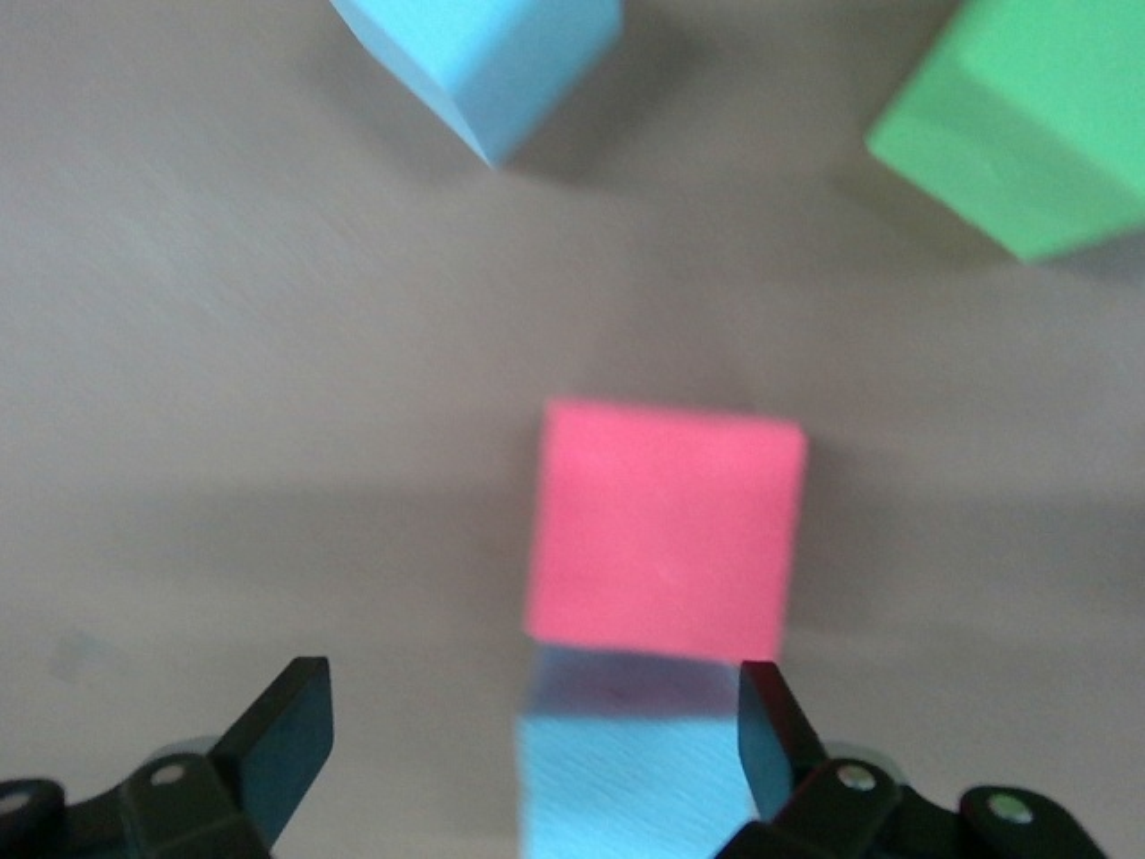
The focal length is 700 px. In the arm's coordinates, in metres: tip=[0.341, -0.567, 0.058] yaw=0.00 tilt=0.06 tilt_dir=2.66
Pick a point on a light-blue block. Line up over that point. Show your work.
Light-blue block: at (627, 795)
Going straight down, the gripper lands at: (558, 610)
Error right in the image ≈ 0.022 m
Error up in the image ≈ -0.031 m
Image right, in the arm's axes = (cos(yaw), sin(yaw)) = (cos(0.00), sin(0.00)) = (1.000, 0.000)
Image up, in the arm's axes = (-sin(yaw), cos(yaw)) = (0.000, 1.000)
Move = error right × image right + error up × image up = 0.022 × (1.000, 0.000) + (-0.031) × (0.000, 1.000) = (0.022, -0.031) m
New position = tip + move = (0.341, -0.567) + (0.022, -0.031) = (0.363, -0.598) m
Length of the move = √(0.022² + (-0.031)²) = 0.038 m
Lined up already (within 0.02 m)? 0.038 ≥ 0.02, so no
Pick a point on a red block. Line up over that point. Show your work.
Red block: at (662, 527)
Going straight down, the gripper lands at: (558, 610)
Error right in the image ≈ 0.032 m
Error up in the image ≈ 0.039 m
Image right, in the arm's axes = (cos(yaw), sin(yaw)) = (cos(0.00), sin(0.00)) = (1.000, 0.000)
Image up, in the arm's axes = (-sin(yaw), cos(yaw)) = (0.000, 1.000)
Move = error right × image right + error up × image up = 0.032 × (1.000, 0.000) + 0.039 × (0.000, 1.000) = (0.032, 0.039) m
New position = tip + move = (0.341, -0.567) + (0.032, 0.039) = (0.373, -0.528) m
Length of the move = √(0.032² + 0.039²) = 0.050 m
Lined up already (within 0.02 m)? 0.050 ≥ 0.02, so no
